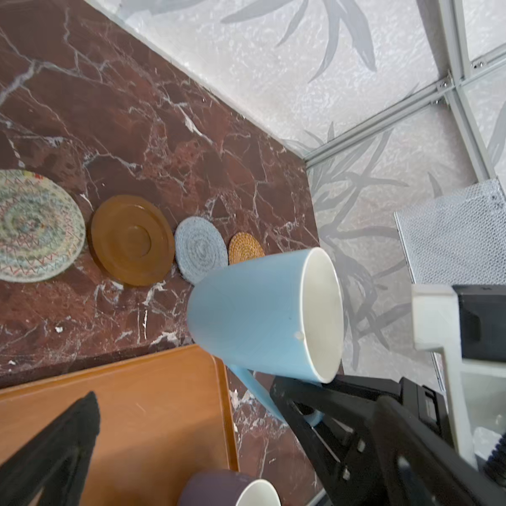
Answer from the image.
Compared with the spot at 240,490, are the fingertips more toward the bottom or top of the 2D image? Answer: top
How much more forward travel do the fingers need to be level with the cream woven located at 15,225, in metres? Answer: approximately 0.187 m
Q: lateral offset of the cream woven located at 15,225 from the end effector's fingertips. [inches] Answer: 7.9 in left
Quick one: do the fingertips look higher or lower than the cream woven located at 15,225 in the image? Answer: lower
